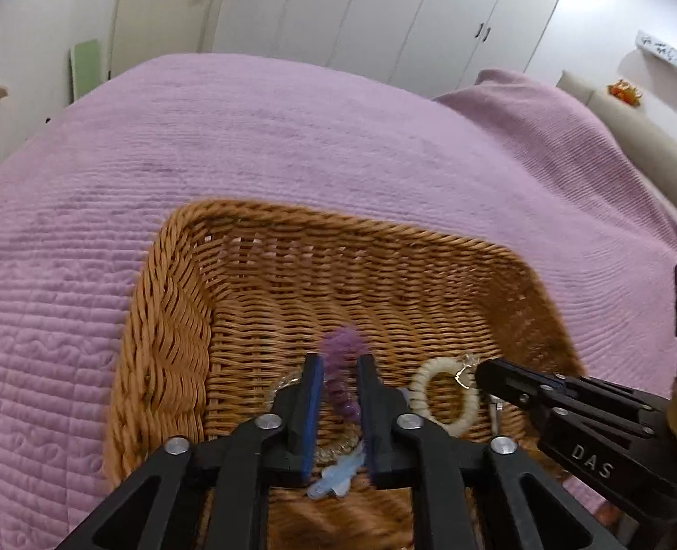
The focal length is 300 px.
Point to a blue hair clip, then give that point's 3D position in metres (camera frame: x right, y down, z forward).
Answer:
(335, 476), at (-0.002, 0.098, 0.124)

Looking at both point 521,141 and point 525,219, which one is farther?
point 521,141

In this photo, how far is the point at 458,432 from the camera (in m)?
0.159

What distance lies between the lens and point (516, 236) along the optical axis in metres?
0.435

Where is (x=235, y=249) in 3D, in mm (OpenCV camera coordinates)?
(-63, -16, 178)

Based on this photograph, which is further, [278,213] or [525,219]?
[525,219]

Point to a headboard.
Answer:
(667,155)

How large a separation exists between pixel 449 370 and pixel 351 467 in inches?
3.60

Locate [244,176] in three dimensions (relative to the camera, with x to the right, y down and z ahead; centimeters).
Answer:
(-10.2, -10.6, 30.4)

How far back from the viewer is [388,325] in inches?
8.30

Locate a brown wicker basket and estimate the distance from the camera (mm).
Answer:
(166, 322), 120 mm

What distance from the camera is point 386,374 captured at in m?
0.183

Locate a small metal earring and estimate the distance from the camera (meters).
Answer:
(463, 365), 0.187 meters

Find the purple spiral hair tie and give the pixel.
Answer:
(340,371)

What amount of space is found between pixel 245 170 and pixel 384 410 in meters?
0.303

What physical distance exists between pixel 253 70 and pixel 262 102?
0.339 m

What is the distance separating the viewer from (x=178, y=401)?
11.6cm

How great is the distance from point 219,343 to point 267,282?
2.00 inches

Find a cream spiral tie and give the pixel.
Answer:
[441, 400]

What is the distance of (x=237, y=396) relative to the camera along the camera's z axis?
0.150 meters

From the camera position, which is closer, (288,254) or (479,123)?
(288,254)

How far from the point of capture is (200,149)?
0.320 meters

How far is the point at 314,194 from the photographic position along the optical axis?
32.0cm
